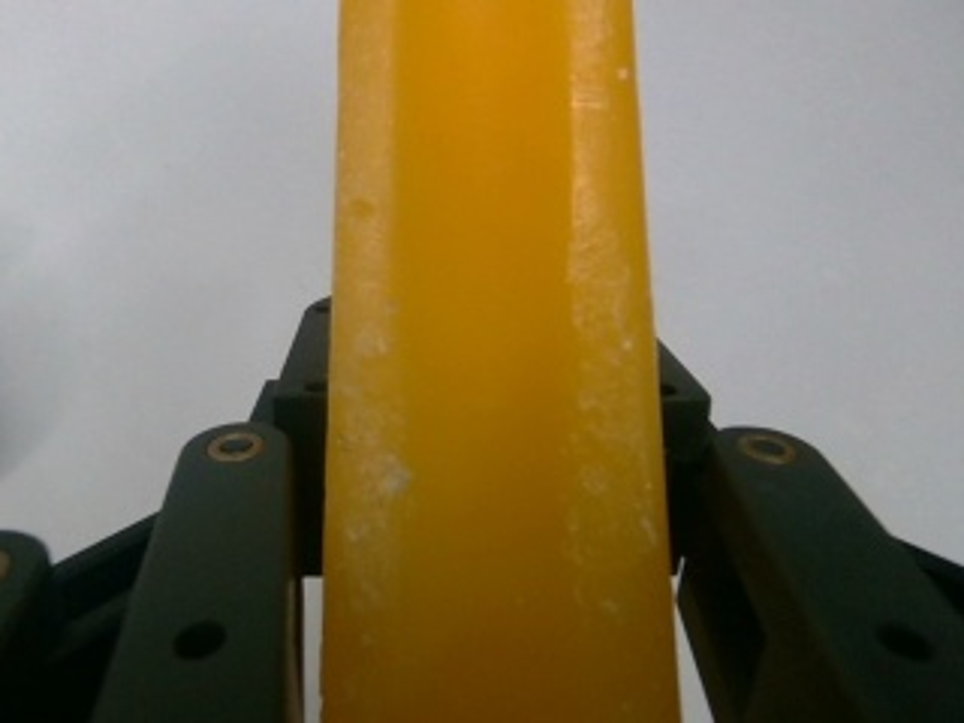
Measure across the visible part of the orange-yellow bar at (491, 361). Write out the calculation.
Actual span ≈ 3.7 cm
Opposite edges: (332, 361), (655, 361)
Apparent span = 655 − 332 = 323 px
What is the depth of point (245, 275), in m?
0.21
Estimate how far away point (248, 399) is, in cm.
20.2
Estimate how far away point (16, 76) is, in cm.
22.3
